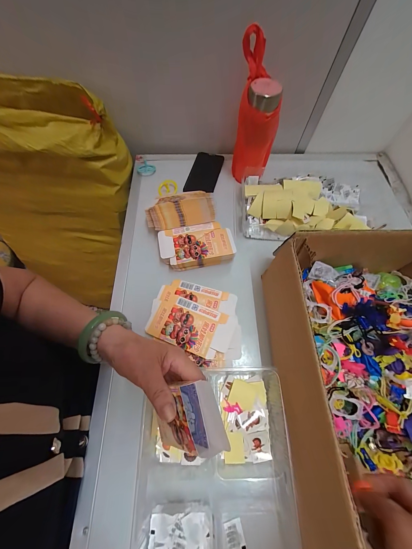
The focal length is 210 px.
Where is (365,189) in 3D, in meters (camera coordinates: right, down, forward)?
(0.405, -0.217, 0.539)

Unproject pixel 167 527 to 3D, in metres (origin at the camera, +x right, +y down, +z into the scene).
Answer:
(-0.052, 0.341, 0.286)

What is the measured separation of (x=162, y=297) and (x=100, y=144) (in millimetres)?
369

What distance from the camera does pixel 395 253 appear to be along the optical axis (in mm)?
376

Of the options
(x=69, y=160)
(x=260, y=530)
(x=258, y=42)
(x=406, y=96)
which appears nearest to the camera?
(x=260, y=530)

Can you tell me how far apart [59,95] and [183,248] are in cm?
41.5

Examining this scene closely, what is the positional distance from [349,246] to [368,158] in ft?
1.430

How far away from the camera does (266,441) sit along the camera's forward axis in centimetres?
33.0

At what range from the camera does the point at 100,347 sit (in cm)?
27.3

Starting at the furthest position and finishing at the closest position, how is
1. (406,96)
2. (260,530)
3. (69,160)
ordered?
(406,96) → (69,160) → (260,530)

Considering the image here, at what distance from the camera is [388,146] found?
590mm

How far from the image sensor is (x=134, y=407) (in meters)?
0.387

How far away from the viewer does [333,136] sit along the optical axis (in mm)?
584

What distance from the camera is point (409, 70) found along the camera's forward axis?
18.28 inches

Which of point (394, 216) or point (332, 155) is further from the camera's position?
point (332, 155)

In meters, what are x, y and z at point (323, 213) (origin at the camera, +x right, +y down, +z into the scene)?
(0.259, -0.136, 0.467)

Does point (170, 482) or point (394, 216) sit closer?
point (170, 482)

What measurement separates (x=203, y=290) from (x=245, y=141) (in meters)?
0.366

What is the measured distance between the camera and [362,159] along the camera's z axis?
59.6 centimetres

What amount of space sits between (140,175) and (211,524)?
695 millimetres

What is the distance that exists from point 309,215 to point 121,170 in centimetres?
45.7

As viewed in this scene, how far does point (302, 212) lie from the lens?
461mm

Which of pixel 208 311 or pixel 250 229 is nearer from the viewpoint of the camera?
pixel 208 311
